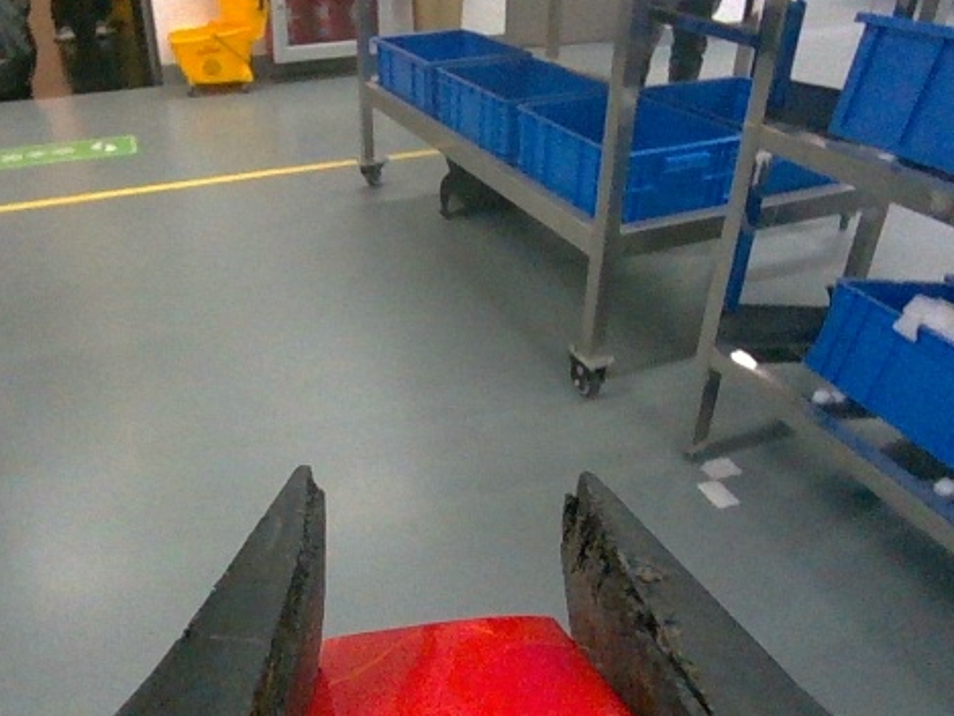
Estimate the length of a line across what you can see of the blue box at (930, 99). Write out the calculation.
True size ≈ 17.6 cm
Edges: (915, 162), (949, 27)
Apparent size = √((949 − 915)² + (162 − 27)²) = 139 px
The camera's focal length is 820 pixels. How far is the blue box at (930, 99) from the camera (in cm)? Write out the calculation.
Depth = focal length × true size / apparent size = 820 × 17.6 / 139 = 103.8 cm
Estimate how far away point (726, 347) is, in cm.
150.3
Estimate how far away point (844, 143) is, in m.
1.237
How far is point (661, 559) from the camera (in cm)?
8.1
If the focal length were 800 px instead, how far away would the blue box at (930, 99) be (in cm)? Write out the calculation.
Depth = focal length × true size / apparent size = 800 × 17.6 / 139 = 101.3 cm
